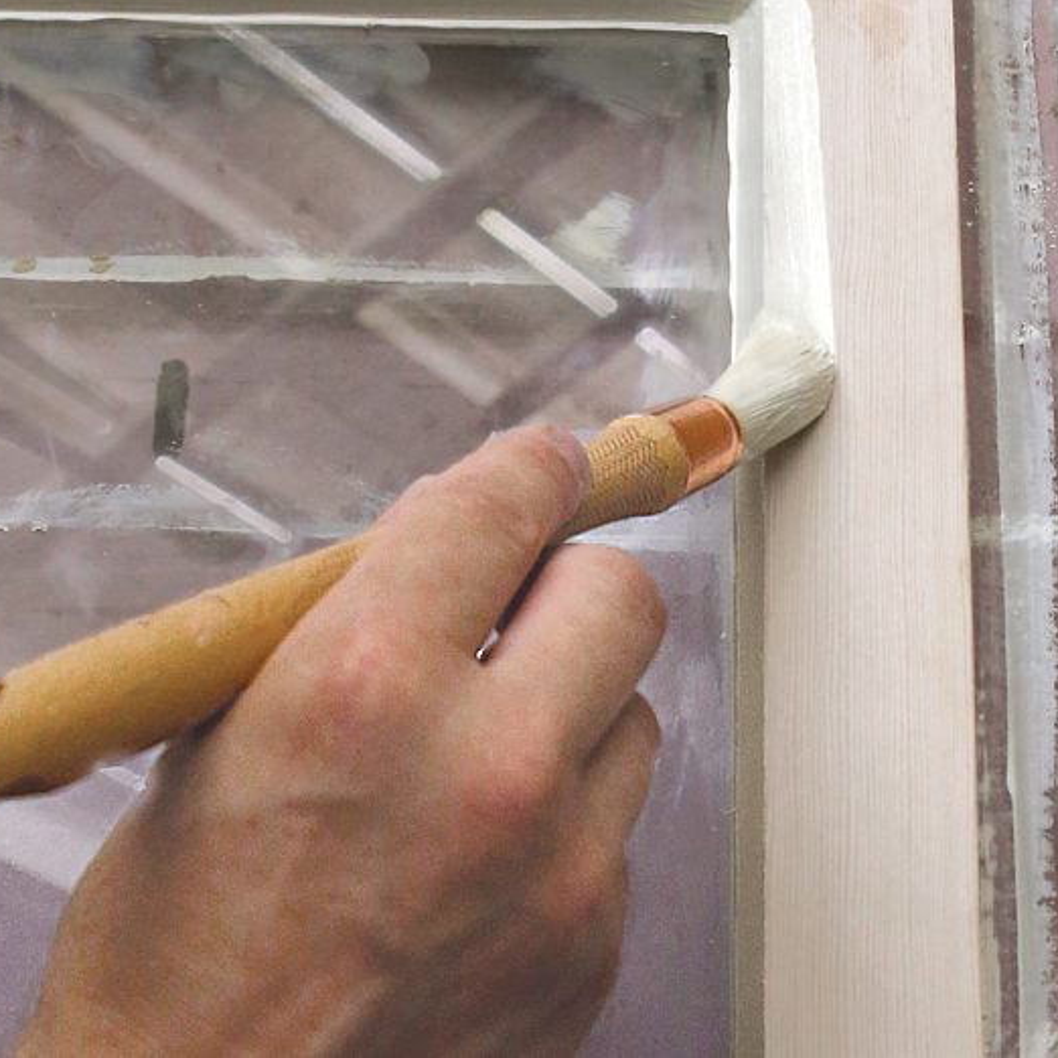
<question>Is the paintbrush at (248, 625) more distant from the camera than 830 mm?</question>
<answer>No</answer>
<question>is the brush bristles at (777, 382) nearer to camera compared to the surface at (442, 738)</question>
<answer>No</answer>
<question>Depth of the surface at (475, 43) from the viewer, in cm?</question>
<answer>The surface at (475, 43) sits about 54.6 cm away.</answer>
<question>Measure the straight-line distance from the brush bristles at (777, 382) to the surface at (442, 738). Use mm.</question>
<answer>130 mm</answer>
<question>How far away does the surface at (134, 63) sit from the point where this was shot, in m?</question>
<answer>0.551 m or so.</answer>
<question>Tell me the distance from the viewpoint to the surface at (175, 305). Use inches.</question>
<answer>About 21.4 in from the camera.</answer>
